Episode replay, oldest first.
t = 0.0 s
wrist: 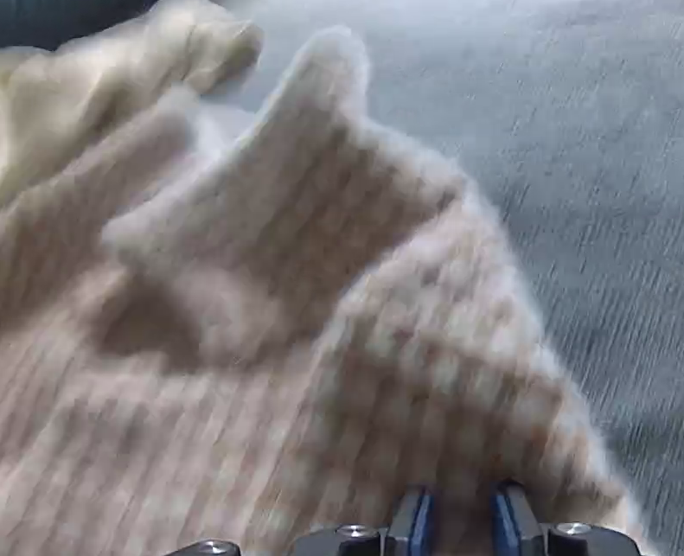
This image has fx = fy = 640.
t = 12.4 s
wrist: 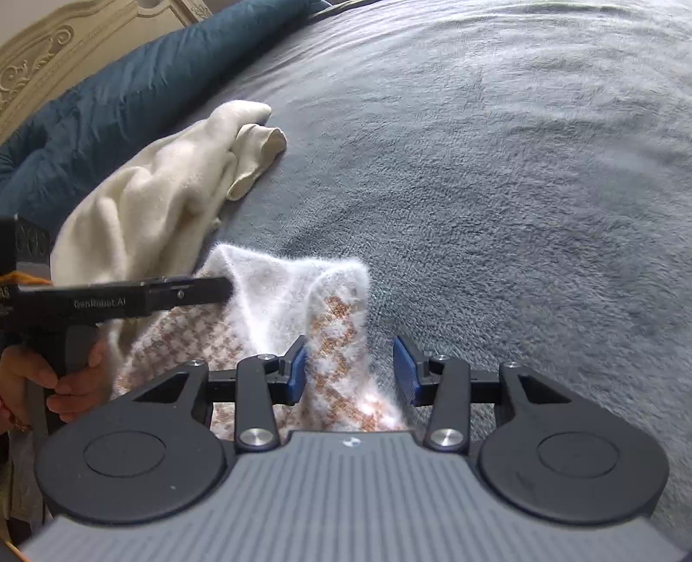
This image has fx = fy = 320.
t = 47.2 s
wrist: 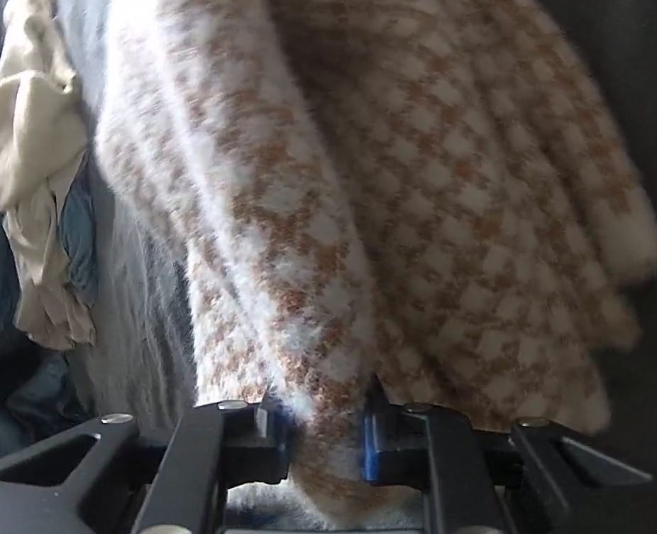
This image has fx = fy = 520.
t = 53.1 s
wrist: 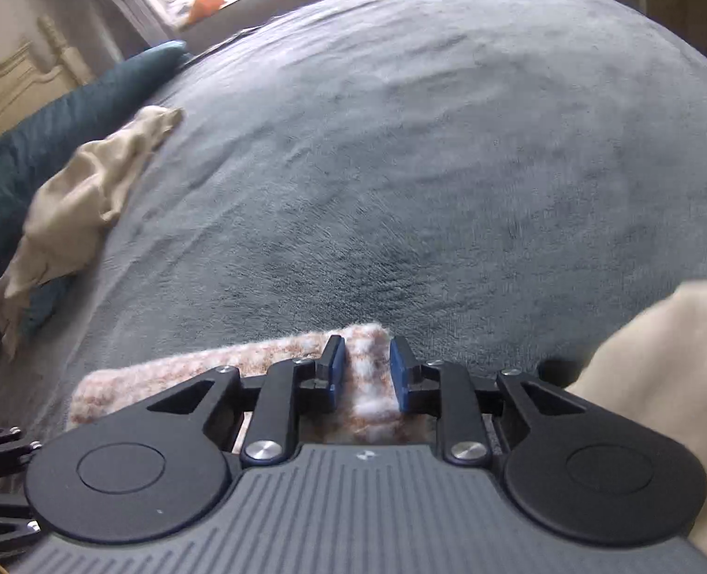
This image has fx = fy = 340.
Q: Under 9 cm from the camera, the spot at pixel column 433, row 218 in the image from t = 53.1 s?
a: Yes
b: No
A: b
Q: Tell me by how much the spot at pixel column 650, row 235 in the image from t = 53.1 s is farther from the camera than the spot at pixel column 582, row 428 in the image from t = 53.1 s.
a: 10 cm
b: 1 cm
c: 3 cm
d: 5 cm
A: a
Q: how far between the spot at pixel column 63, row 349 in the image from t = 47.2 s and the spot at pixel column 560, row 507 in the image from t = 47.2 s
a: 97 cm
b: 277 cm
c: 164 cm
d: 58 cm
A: a
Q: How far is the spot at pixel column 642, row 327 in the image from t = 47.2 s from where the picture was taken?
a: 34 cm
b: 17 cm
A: b
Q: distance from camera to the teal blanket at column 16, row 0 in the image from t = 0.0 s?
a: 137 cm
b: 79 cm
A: b
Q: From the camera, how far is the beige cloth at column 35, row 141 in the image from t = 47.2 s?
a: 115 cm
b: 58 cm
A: b
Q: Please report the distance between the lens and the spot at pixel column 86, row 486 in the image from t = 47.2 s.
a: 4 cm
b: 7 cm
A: b
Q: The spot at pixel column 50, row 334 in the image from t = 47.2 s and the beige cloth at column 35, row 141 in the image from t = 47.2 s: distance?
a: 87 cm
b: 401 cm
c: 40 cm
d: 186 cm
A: c
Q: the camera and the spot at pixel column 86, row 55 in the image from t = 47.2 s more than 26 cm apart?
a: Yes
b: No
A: a
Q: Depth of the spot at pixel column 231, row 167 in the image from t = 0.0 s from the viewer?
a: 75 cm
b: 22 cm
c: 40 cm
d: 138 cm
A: b
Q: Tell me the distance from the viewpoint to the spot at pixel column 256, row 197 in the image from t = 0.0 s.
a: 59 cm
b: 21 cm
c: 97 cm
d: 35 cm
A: b
